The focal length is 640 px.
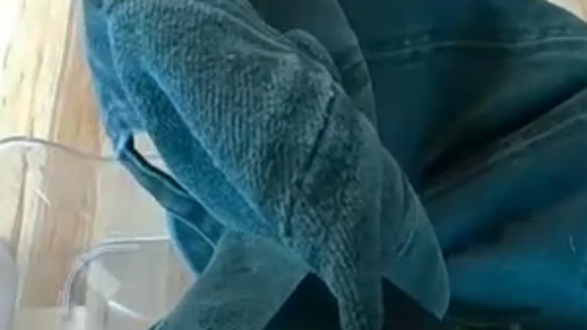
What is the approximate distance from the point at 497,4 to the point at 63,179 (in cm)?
26.8

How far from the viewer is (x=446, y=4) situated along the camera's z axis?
23.7cm

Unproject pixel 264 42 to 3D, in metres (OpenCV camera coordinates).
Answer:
(-0.005, -0.021, 0.111)

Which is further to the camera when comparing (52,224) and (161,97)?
(52,224)

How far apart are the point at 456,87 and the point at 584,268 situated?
7.7 cm

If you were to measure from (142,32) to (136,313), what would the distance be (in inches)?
10.36

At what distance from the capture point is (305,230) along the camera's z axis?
95 millimetres

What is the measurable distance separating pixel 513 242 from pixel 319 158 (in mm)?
144

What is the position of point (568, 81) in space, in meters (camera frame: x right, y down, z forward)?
(0.095, -0.029, 0.218)

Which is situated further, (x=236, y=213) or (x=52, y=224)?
(x=52, y=224)

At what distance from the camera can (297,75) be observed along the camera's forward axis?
10.5cm

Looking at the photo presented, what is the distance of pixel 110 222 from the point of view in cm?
36.9

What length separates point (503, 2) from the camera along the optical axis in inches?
9.24

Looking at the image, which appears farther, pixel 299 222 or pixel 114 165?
pixel 114 165

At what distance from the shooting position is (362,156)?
0.328 feet

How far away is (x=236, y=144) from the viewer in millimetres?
101

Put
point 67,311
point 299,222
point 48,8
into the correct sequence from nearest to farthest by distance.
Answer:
point 299,222 < point 67,311 < point 48,8

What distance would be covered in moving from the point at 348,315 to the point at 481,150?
157 millimetres

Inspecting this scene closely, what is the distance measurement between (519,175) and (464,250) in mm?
33

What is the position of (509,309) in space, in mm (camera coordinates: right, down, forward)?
(76, 51, 221)

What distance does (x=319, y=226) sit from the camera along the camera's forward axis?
0.309ft

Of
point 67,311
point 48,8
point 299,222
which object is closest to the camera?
point 299,222

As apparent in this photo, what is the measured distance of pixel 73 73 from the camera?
1.366 ft
